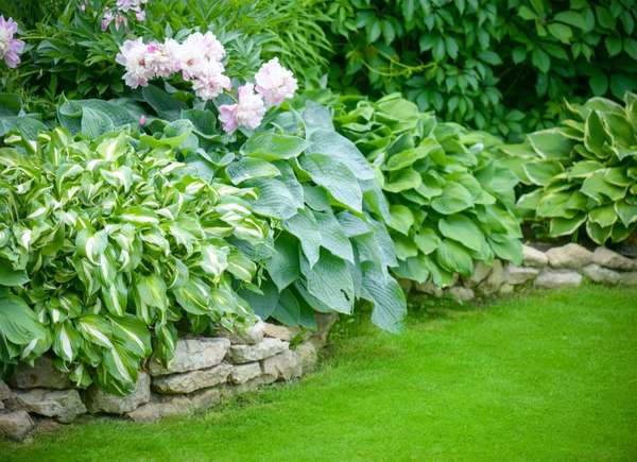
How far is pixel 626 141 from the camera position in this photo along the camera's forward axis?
11.5 meters

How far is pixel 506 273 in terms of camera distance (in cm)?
1071

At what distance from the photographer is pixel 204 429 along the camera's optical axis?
714 cm

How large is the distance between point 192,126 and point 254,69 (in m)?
1.10

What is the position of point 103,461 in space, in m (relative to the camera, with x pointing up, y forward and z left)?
(-0.86, 6.53, 0.80)

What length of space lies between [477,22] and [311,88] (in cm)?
233

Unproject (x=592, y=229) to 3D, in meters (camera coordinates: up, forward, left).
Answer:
(0.01, 11.03, -1.73)

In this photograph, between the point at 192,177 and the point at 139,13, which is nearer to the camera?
the point at 192,177

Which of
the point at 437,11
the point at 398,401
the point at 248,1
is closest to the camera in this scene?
the point at 398,401

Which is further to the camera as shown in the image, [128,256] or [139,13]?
[139,13]

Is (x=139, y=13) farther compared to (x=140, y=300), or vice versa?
(x=139, y=13)

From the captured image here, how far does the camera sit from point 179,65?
26.1ft

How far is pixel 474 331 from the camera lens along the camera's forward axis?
953 cm

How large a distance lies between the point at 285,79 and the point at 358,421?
179 cm

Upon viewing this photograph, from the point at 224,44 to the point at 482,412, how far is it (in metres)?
2.47

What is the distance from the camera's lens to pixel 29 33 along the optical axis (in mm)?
8553

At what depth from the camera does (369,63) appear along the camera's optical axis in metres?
12.5

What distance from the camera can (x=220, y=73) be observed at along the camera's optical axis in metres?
8.14

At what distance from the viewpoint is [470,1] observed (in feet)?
39.9

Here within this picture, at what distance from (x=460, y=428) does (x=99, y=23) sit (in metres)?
2.86

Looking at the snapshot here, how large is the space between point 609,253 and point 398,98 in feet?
5.46

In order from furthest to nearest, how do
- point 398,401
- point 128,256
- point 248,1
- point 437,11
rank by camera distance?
point 437,11, point 248,1, point 398,401, point 128,256

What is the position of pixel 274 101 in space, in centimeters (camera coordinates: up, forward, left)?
(62, 832, 21)
